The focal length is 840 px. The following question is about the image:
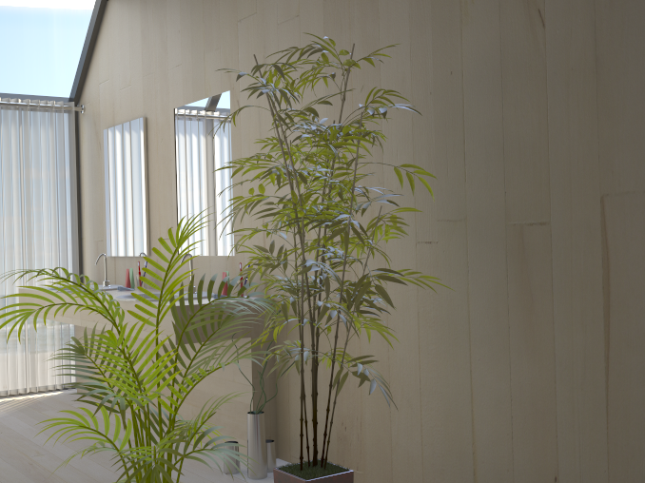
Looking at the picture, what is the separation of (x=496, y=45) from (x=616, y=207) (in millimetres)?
727

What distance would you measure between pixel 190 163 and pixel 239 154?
1.79 feet

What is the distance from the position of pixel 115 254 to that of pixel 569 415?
11.9 ft

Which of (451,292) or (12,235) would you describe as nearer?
(451,292)

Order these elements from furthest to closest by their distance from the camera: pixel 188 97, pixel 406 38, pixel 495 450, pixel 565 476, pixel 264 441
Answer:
pixel 188 97 > pixel 264 441 > pixel 406 38 > pixel 495 450 > pixel 565 476

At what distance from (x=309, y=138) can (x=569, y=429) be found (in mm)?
1231

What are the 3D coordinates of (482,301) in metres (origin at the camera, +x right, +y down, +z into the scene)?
(0.56, 0.21, 2.99)

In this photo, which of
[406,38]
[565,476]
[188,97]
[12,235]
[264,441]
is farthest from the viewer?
[12,235]

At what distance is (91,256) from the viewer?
6002mm

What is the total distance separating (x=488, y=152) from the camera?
2.95m

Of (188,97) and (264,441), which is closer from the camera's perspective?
(264,441)

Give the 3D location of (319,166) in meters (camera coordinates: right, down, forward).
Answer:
(-0.01, -0.26, 2.88)

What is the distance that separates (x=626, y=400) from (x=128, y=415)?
3.37 metres

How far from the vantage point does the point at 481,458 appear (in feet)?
9.89

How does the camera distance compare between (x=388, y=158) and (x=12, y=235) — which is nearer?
(x=388, y=158)

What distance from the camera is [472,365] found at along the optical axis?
3.04 metres

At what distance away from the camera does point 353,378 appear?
3.59 m

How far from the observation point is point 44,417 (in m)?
5.11

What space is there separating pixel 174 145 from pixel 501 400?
2.69m

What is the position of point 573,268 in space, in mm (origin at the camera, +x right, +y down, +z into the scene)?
(781, 85, 2686)

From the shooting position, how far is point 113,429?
4.76m

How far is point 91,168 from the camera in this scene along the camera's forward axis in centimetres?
596

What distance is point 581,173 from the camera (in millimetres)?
2652
